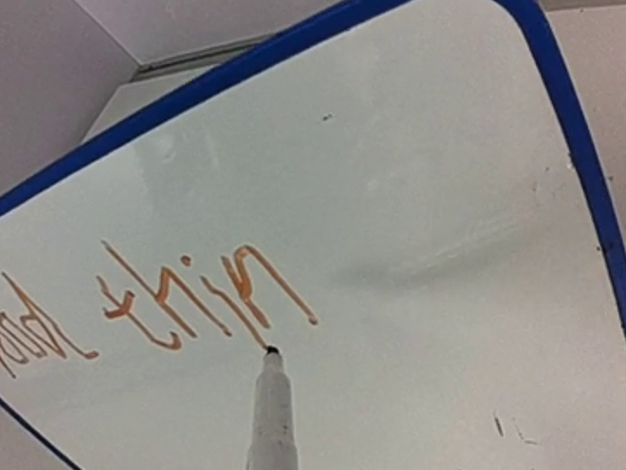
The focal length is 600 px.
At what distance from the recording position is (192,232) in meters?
0.176

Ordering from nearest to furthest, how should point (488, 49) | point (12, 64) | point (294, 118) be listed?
point (488, 49) < point (294, 118) < point (12, 64)

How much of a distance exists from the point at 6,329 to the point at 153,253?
10.6 cm

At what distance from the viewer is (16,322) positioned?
231 mm

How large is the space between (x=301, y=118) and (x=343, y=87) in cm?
1.4

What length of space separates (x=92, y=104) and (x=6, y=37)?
6.50 inches

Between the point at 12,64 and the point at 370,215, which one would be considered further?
the point at 12,64

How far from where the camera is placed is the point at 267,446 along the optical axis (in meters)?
0.109

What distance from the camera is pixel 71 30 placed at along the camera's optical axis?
0.776 meters

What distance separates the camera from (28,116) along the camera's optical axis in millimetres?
742

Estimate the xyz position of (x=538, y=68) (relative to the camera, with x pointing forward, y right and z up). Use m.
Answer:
(0.122, 0.050, 0.037)

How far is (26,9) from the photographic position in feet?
2.365

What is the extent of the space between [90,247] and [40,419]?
147 millimetres

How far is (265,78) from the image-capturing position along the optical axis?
0.457 ft

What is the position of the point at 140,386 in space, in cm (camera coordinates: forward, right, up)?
(23.5, -7.1, -6.3)

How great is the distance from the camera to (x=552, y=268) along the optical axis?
153 mm

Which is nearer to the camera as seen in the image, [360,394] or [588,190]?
[588,190]
